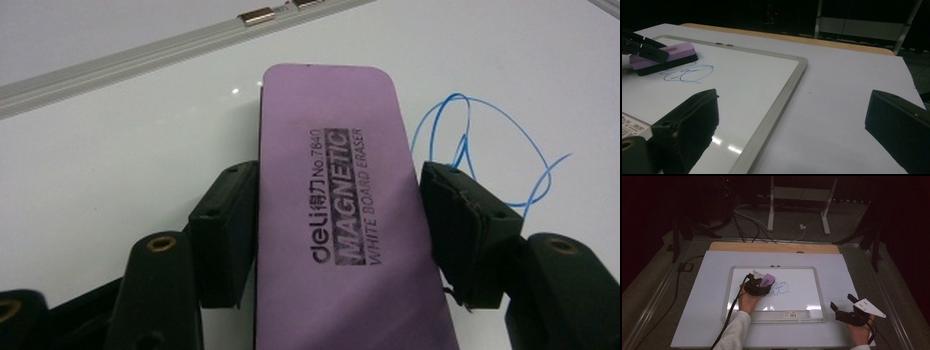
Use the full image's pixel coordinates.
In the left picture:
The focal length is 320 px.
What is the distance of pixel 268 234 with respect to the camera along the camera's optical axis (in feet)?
0.269

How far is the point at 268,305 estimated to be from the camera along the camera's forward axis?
2.93 inches

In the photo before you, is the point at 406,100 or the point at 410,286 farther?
the point at 406,100

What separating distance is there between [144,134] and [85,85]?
0.136 ft

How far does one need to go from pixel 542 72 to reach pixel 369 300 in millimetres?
181

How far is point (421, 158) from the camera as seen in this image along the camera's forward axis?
14.2 cm

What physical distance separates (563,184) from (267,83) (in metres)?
0.139

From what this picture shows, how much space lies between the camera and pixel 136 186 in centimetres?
12.3

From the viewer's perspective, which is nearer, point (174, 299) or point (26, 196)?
point (174, 299)

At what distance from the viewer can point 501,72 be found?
177 millimetres

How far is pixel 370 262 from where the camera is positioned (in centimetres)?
8.1

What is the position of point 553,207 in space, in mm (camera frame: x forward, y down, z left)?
(136, 14, -105)

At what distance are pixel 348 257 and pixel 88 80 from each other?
145 millimetres

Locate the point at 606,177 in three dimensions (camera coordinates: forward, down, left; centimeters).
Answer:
(14.7, 0.1, -13.8)

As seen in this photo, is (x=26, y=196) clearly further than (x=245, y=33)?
No

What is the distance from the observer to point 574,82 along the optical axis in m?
0.179

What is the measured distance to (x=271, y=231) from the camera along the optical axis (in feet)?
0.270

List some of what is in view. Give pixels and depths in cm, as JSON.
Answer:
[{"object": "scribble", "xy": [466, 147], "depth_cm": 14.8}, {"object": "purple magnetic whiteboard eraser", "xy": [336, 197], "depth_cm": 8.8}]
